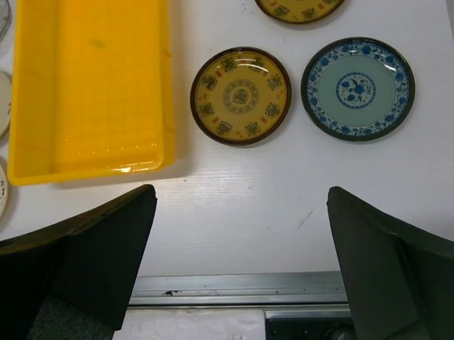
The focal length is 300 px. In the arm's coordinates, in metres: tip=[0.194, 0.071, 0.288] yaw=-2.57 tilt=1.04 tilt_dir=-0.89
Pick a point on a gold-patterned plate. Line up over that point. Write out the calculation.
Gold-patterned plate: at (240, 93)
Spot straight below the gripper: (287, 199)
Gap right in the image ≈ -0.067 m
Gap up in the image ≈ 0.158 m
Image right, in the arm's axes = (cos(yaw), sin(yaw)) = (cos(-2.57), sin(-2.57)) = (-0.841, -0.541)
Image up, in the arm's axes = (-sin(yaw), cos(yaw)) = (0.541, -0.841)
Move = gap right · image right + gap up · image up = -0.067 · (-0.841, -0.541) + 0.158 · (0.541, -0.841) = (0.142, -0.097) m
Target = tip + move = (0.194, 0.071) + (0.142, -0.097) = (0.336, -0.026) m
Length of the move = √(0.142² + (-0.097)²) = 0.172 m
Lined up already (within 0.02 m)? 0.172 ≥ 0.02, so no
